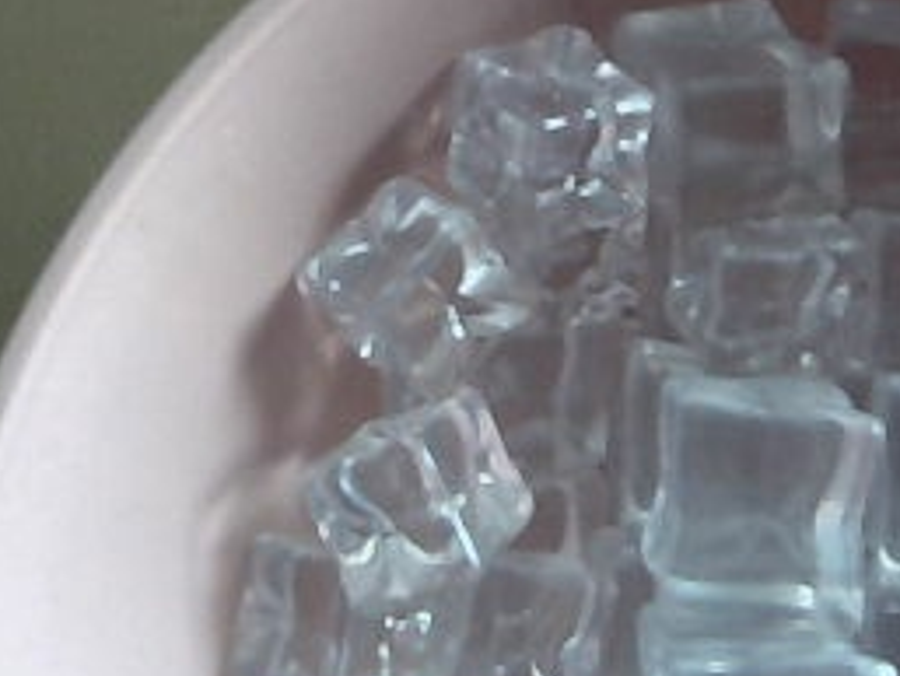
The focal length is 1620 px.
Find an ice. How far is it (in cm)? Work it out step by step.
Pixel: (421, 492)
Edges: (327, 542), (509, 461)
Apparent size = √((509 - 327)² + (542 - 461)²) = 199 px
Physical size ≈ 2.4 cm
Distance from the camera = focal length × physical size / apparent size = 1620 × 2.4 / 199 = 19.5 cm
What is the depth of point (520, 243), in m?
0.20
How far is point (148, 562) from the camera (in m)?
0.18
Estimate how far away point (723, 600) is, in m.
0.18
